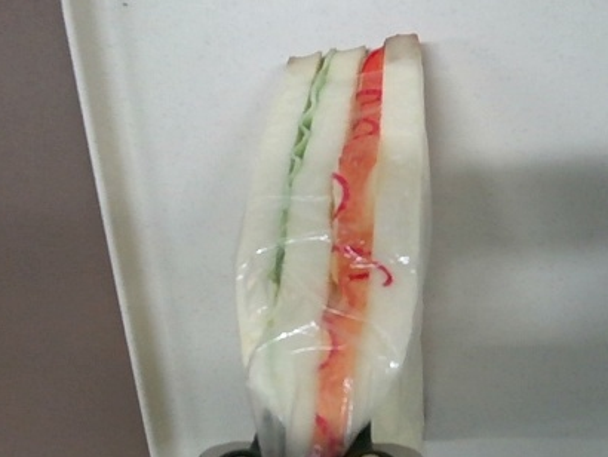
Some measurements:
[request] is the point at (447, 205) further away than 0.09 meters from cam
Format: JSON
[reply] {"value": true}
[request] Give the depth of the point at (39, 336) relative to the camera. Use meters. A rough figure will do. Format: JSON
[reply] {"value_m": 0.27}
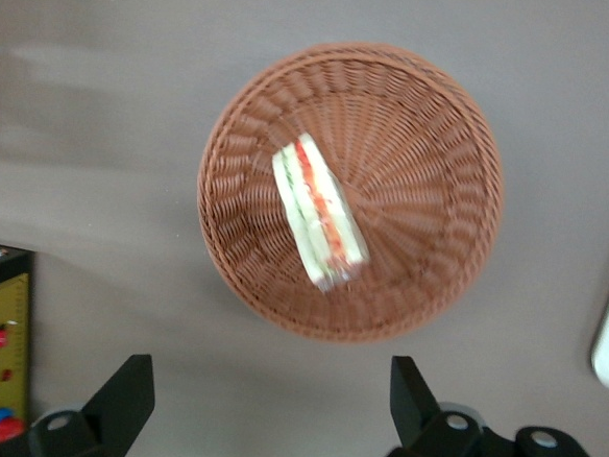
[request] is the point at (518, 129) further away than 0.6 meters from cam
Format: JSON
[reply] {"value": false}
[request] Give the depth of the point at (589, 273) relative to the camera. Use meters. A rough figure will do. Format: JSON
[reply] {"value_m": 0.45}
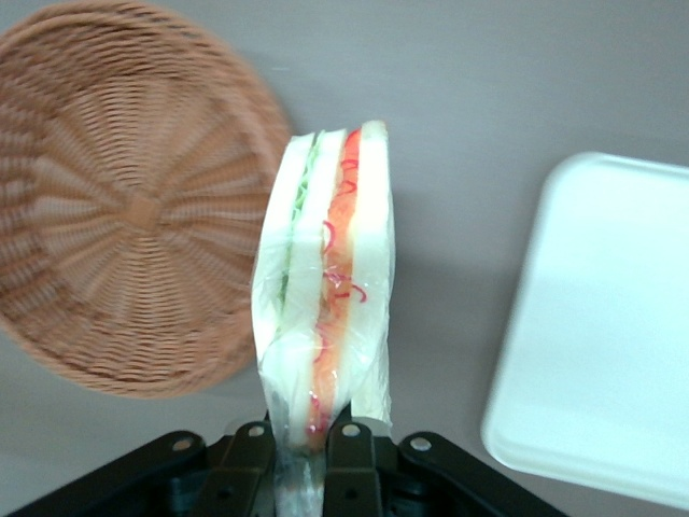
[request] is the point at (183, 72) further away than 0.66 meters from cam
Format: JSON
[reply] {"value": false}
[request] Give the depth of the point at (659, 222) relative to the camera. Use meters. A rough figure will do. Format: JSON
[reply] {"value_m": 0.31}
